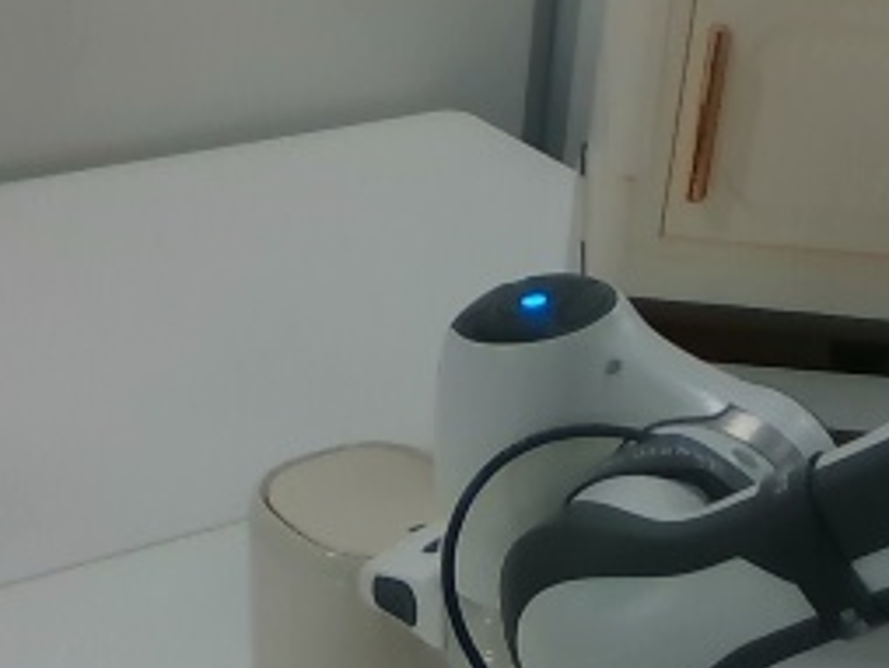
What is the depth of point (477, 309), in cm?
88.0
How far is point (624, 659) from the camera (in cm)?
78.8
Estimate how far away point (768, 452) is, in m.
0.847
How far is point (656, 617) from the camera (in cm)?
77.8
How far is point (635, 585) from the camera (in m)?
0.779
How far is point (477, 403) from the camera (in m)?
0.870
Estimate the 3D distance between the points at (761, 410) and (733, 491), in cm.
5.5
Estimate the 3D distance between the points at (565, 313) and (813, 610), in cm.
18.1
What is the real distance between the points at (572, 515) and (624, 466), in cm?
3.9
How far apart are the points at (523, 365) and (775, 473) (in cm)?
10.9
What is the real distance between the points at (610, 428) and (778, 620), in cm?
14.6
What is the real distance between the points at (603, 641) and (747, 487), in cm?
9.3
